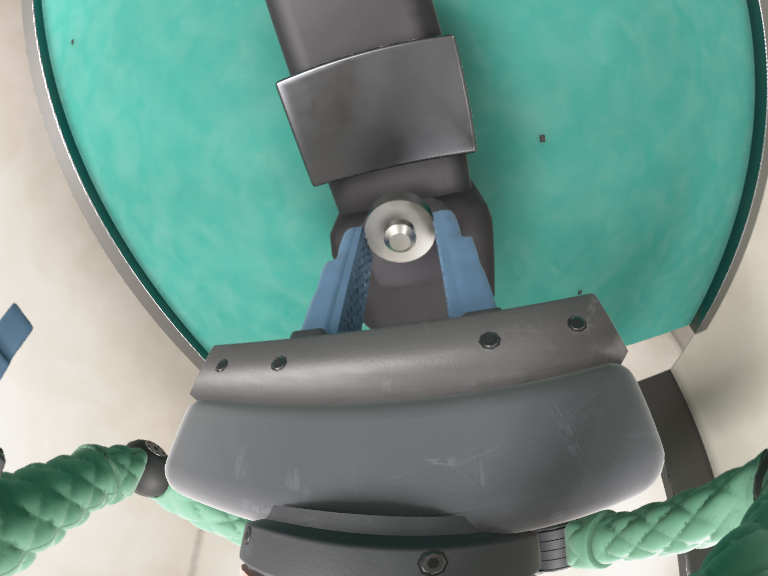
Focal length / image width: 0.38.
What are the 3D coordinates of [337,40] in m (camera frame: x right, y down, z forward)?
(-0.029, -0.153, 0.132)

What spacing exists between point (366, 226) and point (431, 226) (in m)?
0.033

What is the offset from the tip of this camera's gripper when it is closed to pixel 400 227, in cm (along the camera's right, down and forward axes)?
(-0.1, -0.1, -1.5)

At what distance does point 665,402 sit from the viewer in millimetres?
530

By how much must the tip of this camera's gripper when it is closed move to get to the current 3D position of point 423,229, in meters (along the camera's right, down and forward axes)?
(0.011, -0.002, -0.007)

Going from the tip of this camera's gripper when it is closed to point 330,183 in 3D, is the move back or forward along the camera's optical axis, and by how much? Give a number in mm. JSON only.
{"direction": "forward", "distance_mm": 56}

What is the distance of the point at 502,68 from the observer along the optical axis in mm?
199

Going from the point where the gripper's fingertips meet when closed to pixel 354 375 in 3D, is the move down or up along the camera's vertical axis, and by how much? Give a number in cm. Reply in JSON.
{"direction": "down", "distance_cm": 4.6}

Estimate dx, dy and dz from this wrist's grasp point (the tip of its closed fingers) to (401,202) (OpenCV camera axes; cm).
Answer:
(-0.1, -1.3, -1.5)

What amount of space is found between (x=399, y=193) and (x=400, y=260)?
0.036 meters

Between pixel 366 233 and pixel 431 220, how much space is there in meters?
0.033

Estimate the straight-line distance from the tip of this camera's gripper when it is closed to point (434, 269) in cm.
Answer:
6.3

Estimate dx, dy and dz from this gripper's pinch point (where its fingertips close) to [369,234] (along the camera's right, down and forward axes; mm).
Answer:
(-16, 0, -3)

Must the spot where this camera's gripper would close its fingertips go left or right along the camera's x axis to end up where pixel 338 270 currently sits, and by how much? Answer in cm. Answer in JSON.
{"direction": "left", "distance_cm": 2.8}

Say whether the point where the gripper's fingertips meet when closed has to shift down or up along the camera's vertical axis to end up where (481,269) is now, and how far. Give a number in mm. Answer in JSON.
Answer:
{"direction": "down", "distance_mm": 21}

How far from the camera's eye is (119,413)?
36.64 inches

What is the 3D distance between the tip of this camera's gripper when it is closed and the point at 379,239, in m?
0.012

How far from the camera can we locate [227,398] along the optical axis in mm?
63

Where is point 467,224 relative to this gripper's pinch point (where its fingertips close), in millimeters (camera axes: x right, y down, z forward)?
(48, -15, 39)

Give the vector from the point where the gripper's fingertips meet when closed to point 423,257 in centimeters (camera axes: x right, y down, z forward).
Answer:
(1.8, 0.7, 4.9)
